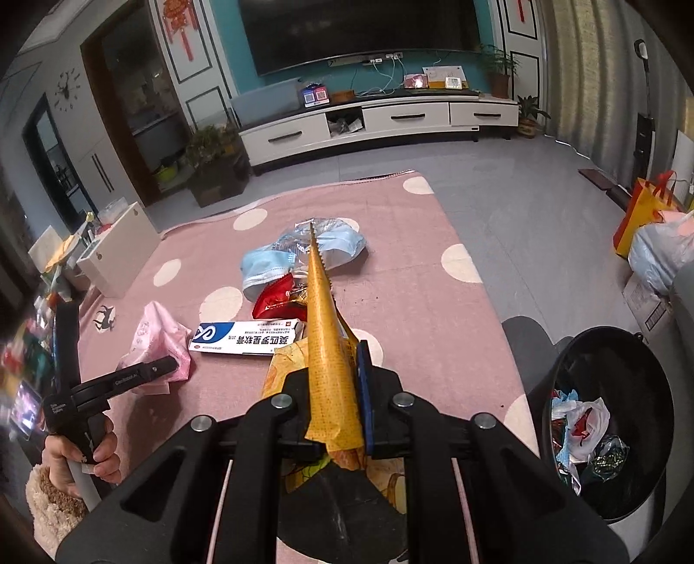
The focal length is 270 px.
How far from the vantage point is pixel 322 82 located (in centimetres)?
152.7

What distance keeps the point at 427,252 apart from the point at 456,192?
40.08 inches

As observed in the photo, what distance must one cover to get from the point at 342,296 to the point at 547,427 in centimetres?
25.4

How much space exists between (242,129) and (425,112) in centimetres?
125.7

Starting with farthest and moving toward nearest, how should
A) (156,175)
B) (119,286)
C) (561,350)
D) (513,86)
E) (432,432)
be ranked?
(156,175) → (513,86) → (119,286) → (561,350) → (432,432)

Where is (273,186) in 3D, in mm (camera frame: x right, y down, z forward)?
(-460, -612, 1601)

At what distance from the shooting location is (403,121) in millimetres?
1527

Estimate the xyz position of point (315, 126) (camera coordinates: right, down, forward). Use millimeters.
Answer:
(-194, -1022, 1539)

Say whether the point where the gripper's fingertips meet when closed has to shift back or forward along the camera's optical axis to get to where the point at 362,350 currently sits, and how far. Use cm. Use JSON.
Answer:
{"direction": "back", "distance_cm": 2.4}

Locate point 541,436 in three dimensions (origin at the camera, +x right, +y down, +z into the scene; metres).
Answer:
(0.166, 0.131, 0.150)

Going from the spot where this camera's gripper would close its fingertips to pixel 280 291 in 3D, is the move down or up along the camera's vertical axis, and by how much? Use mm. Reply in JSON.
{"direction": "up", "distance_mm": 26}

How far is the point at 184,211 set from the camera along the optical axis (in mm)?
1750

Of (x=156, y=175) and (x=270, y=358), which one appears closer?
(x=270, y=358)

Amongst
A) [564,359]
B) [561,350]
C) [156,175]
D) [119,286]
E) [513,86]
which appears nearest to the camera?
[564,359]

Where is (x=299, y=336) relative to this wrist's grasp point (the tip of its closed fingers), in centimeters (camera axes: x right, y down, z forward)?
(-4.6, 1.8, 12.9)

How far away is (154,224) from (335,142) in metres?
1.60

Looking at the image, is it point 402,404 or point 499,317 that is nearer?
point 402,404

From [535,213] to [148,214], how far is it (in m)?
3.00

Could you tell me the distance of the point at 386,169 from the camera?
144.6cm

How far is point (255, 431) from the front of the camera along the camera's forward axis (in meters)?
0.06

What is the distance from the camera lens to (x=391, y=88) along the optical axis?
155.0cm

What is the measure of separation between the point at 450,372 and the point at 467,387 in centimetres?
2.2

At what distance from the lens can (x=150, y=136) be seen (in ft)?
7.12

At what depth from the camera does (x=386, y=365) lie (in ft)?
0.78

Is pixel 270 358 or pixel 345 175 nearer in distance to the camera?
pixel 270 358

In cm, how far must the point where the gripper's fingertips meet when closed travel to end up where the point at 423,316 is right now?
15.9

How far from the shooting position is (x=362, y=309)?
0.939ft
